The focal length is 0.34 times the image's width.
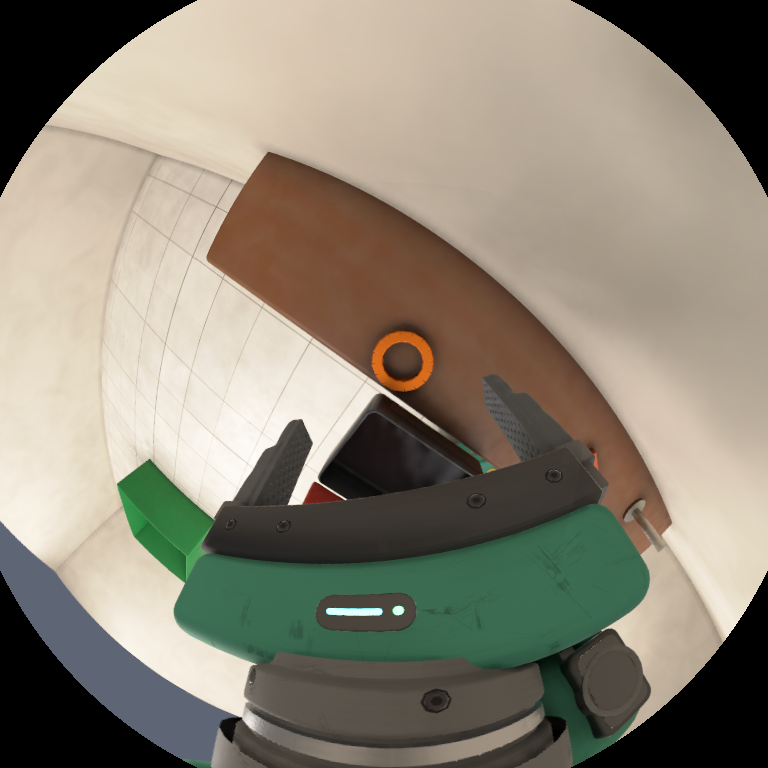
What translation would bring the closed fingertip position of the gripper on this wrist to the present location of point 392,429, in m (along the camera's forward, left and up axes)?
(0.144, -0.005, -0.035)

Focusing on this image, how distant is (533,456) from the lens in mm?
84

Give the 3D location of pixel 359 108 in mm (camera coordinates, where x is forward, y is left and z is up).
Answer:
(73, 12, 135)

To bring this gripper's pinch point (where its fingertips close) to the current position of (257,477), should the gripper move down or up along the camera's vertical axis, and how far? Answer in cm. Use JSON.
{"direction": "down", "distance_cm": 2.6}

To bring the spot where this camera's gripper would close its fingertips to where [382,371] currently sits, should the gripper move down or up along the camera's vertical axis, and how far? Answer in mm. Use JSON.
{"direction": "up", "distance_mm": 30}

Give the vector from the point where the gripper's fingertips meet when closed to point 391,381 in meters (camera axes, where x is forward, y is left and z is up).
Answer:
(0.117, -0.003, 0.020)

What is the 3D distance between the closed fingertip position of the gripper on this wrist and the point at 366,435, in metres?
0.16

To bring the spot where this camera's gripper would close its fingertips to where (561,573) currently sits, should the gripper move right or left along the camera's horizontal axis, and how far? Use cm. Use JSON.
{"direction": "right", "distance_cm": 2.6}

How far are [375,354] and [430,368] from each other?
0.190 ft

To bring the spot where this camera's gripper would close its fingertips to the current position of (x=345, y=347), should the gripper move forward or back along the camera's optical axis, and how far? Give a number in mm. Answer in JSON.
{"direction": "forward", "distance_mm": 124}

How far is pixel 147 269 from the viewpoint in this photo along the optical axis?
1.07 meters

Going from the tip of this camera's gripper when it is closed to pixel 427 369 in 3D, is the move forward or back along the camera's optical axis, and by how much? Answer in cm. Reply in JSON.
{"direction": "forward", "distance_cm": 10.8}

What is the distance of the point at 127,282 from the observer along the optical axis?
1113mm

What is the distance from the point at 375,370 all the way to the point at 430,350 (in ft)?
0.20

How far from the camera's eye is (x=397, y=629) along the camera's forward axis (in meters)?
0.03

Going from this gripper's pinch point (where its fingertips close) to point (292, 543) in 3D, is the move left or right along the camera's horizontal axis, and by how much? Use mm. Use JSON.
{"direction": "left", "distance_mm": 28}

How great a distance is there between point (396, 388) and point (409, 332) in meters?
0.06

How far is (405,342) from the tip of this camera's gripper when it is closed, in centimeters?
13.0

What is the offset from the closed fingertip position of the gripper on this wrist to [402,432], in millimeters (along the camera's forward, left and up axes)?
(144, -16, -39)

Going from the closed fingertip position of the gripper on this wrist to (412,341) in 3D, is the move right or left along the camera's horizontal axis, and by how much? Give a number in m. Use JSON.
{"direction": "right", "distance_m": 0.023}
